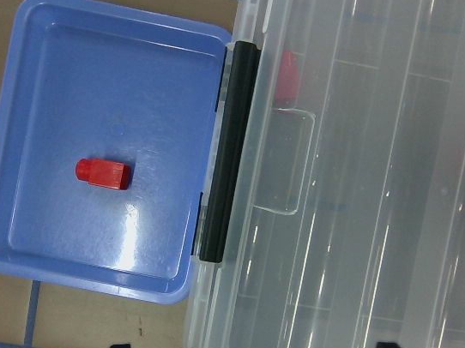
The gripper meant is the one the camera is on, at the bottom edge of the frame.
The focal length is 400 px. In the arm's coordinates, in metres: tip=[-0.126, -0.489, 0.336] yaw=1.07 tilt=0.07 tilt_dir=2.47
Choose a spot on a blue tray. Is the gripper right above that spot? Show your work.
Blue tray: at (111, 82)
Going straight down, the gripper lands at: (232, 242)
Error right in the image ≈ -0.145 m
Error up in the image ≈ 0.199 m
Image right, in the arm's axes = (cos(yaw), sin(yaw)) = (cos(1.07), sin(1.07)) = (0.480, 0.877)
Image up, in the arm's axes = (-sin(yaw), cos(yaw)) = (-0.877, 0.480)
Move = error right × image right + error up × image up = -0.145 × (0.480, 0.877) + 0.199 × (-0.877, 0.480) = (-0.244, -0.032) m
Target = tip + move = (-0.126, -0.489) + (-0.244, -0.032) = (-0.370, -0.521) m
Length of the move = √((-0.244)² + (-0.032)²) = 0.246 m
Lined up (within 0.02 m)? 0.246 ≥ 0.02, so no
